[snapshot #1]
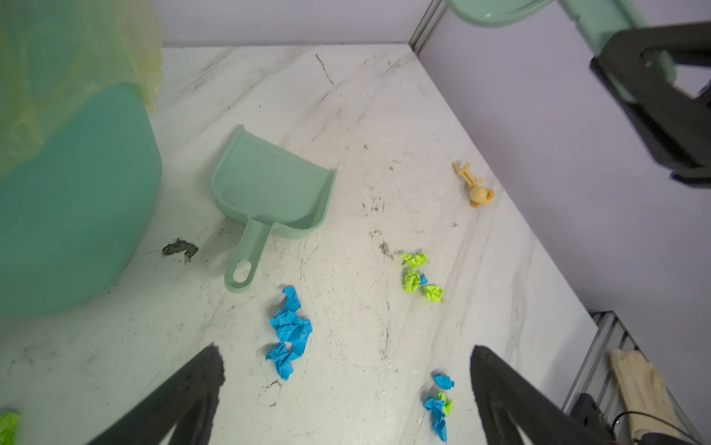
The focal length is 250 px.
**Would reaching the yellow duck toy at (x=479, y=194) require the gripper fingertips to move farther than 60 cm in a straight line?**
No.

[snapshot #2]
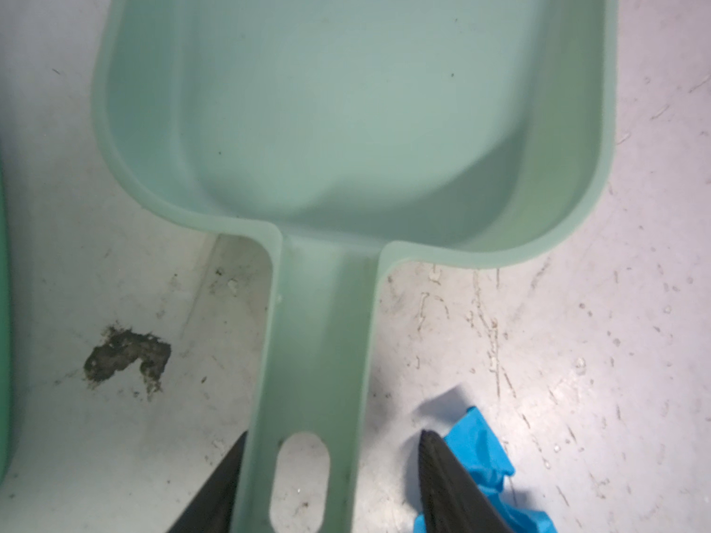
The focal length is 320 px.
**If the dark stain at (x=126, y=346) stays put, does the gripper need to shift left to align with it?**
Yes.

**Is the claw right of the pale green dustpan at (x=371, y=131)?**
No.

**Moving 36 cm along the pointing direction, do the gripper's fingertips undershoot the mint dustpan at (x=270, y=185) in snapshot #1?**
No.

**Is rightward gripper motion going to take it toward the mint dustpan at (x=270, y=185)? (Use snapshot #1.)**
No.

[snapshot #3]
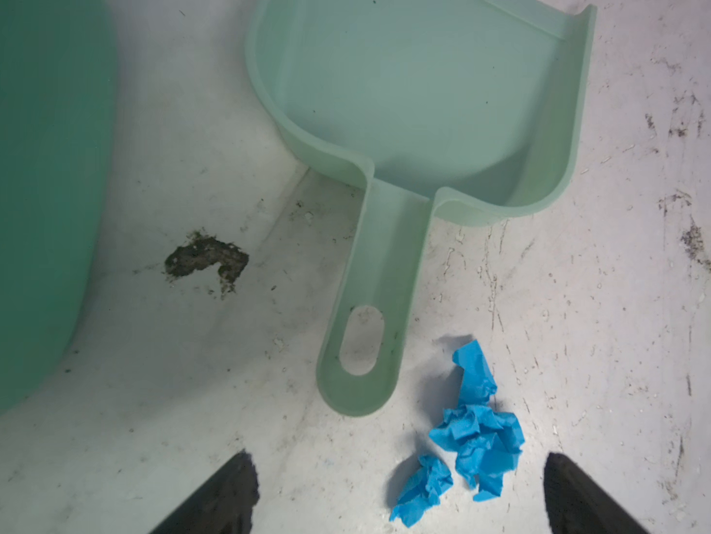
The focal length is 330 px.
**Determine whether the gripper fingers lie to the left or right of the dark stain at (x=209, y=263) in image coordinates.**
Right.

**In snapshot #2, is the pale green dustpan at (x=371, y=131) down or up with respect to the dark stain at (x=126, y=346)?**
Up.

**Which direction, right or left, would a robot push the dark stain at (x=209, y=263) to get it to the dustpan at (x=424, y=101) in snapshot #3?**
Right.

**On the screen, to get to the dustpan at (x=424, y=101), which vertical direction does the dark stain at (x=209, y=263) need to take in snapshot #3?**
Up.

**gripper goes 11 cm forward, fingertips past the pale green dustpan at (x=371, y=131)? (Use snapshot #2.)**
Yes.

